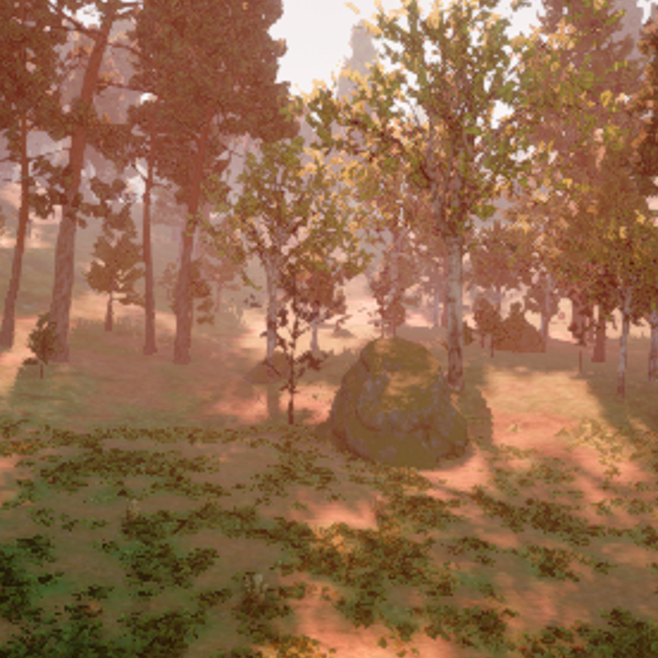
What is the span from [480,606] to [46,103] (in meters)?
37.9

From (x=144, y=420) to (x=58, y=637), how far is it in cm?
2267

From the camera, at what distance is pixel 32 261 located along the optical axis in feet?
232

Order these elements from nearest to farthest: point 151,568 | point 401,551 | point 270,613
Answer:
point 270,613
point 151,568
point 401,551

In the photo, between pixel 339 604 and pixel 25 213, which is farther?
pixel 25 213

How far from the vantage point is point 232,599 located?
2070cm

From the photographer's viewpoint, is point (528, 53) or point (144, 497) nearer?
point (144, 497)

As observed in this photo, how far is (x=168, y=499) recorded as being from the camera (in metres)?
27.5

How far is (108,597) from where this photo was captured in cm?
2046

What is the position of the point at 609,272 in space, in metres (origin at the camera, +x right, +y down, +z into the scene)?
(15.30, -3.14, 39.93)

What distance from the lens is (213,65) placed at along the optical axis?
1839 inches

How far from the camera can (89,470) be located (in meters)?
29.8

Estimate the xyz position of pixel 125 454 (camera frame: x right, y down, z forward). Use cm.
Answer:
(-789, 476, 3197)

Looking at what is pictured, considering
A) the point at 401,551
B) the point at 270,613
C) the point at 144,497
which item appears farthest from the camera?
the point at 144,497

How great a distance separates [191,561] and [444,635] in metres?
7.37

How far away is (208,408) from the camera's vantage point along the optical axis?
1697 inches

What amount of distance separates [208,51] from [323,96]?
14.4m

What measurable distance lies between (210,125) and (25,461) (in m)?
30.4

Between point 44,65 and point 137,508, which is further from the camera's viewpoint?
point 44,65

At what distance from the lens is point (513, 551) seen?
83.3ft

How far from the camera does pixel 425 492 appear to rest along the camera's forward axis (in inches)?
1212

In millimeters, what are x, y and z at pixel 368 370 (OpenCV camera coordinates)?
(2164, 1909, 38700)

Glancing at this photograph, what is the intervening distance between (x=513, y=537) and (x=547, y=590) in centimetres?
375
